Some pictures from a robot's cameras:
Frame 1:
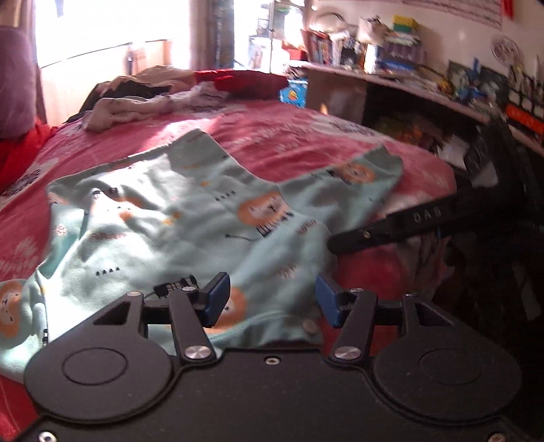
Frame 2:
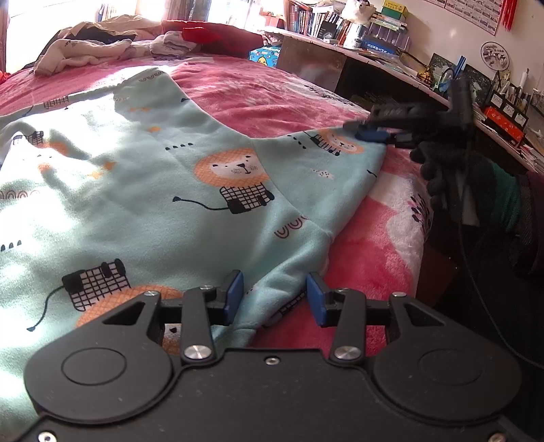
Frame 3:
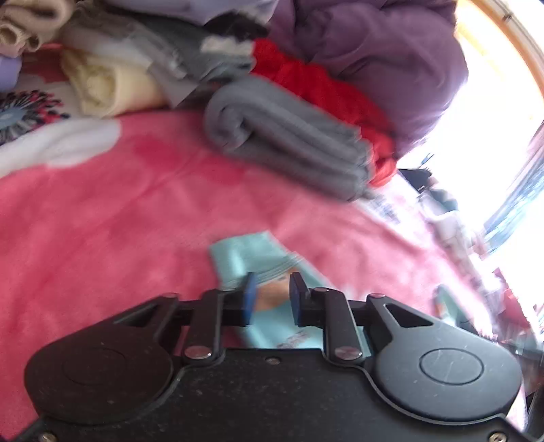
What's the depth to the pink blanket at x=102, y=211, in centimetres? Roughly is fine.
That's 13 cm.
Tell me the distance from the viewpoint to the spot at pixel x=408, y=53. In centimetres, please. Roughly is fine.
35 cm or so.
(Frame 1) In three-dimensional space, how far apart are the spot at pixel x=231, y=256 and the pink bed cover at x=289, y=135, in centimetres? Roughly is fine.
I get 36 cm.
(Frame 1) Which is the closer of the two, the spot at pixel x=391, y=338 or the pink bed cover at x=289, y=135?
The spot at pixel x=391, y=338 is nearer the lens.
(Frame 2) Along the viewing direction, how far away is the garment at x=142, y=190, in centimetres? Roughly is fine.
I'd say 17 cm.
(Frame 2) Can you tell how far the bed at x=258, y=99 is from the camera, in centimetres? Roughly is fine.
Approximately 38 cm.
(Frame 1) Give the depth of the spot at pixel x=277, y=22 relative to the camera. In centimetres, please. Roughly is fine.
That's 149 cm.
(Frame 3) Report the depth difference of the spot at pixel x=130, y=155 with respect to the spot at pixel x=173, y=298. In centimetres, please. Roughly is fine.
Depth difference is 8 cm.
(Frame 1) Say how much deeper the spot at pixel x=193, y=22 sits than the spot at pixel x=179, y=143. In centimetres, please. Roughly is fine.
Around 127 cm deeper.
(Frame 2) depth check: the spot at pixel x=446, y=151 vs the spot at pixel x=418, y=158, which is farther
The spot at pixel x=418, y=158 is further away.
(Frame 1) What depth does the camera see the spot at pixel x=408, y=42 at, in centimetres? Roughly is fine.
That's 109 cm.
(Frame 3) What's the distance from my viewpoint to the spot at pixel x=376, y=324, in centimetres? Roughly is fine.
It's about 8 cm away.
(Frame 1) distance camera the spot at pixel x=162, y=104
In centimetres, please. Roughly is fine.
Looks like 66 cm.
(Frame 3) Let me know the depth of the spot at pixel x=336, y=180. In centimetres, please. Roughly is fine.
Approximately 31 cm.
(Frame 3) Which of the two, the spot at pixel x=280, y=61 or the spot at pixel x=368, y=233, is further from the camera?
That's the spot at pixel x=280, y=61.
